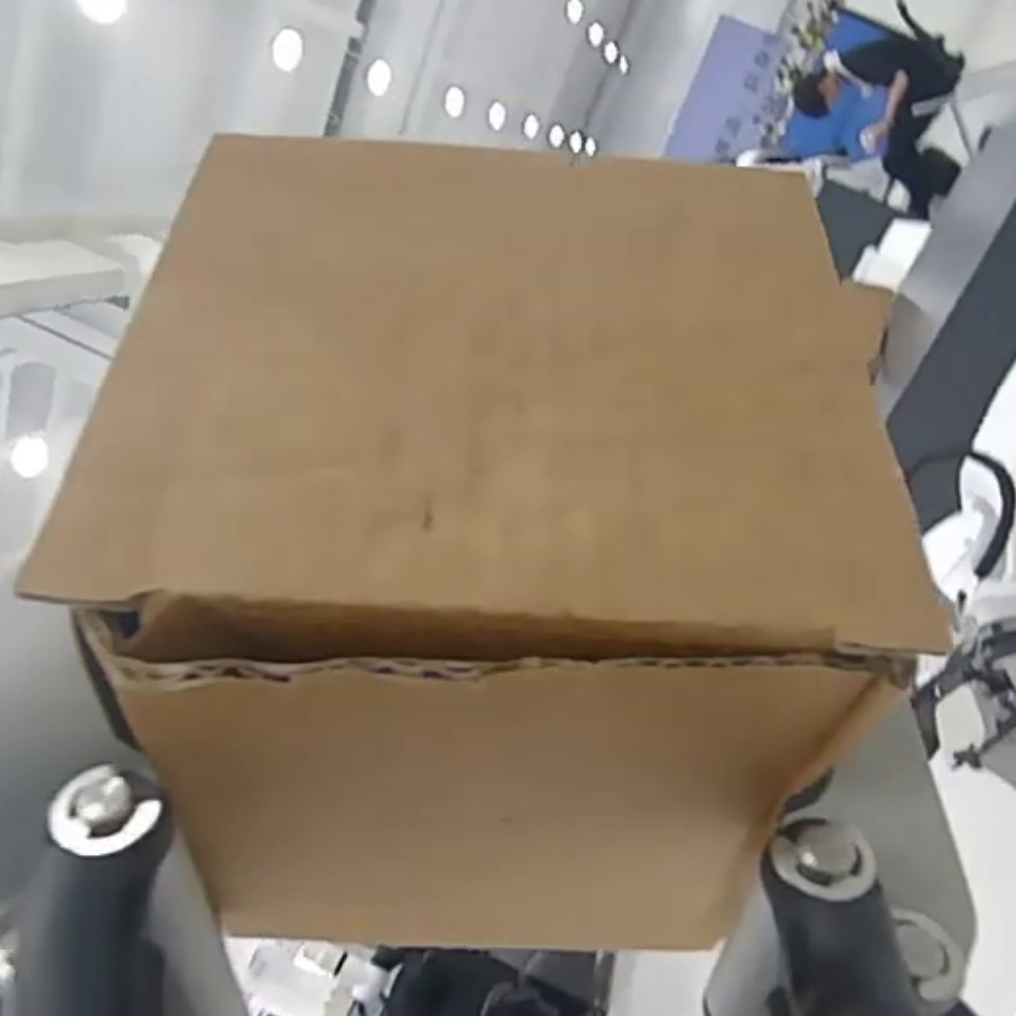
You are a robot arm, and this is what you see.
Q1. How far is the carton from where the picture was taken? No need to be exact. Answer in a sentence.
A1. The carton is at a depth of 86 mm.

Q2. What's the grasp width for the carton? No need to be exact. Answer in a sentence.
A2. The true width of the carton is 80 mm.

